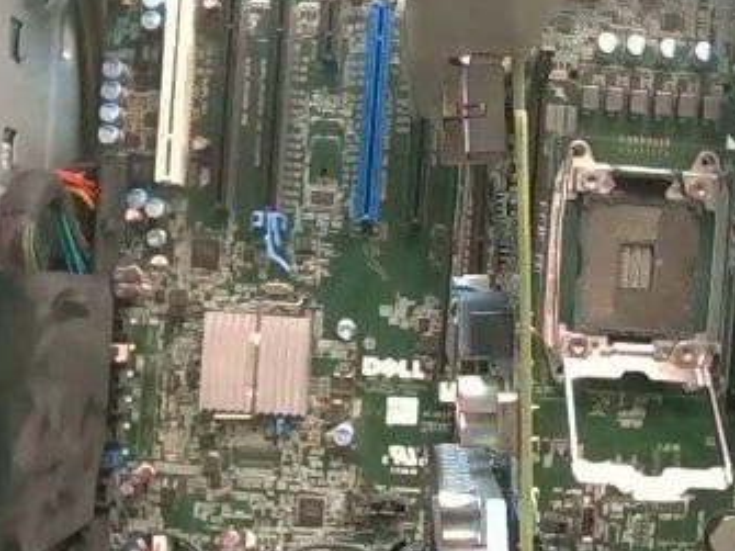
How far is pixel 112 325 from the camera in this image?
34.9cm

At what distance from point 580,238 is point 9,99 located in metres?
0.225

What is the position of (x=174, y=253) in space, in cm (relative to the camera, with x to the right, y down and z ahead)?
(-8.1, -0.9, 37.2)

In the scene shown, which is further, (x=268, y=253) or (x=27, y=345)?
(x=268, y=253)

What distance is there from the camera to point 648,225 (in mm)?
361

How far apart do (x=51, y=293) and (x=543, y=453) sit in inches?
8.05

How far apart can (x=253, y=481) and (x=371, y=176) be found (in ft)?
0.454

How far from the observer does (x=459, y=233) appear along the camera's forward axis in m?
0.364

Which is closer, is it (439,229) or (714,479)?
(714,479)

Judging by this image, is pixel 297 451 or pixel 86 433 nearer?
pixel 86 433

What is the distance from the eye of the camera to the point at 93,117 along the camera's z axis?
371 millimetres

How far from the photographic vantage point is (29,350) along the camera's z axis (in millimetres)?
280

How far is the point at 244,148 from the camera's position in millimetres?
371

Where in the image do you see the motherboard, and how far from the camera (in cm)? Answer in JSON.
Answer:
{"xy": [281, 244], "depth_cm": 36.9}

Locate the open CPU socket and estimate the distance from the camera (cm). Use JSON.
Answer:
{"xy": [643, 257], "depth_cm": 36.1}

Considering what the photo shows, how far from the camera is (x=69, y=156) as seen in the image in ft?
1.193

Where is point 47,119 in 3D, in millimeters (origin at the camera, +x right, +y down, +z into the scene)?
(-122, -59, 344)

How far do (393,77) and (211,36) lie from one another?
0.078m

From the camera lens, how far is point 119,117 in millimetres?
370

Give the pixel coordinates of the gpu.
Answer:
[490,444]
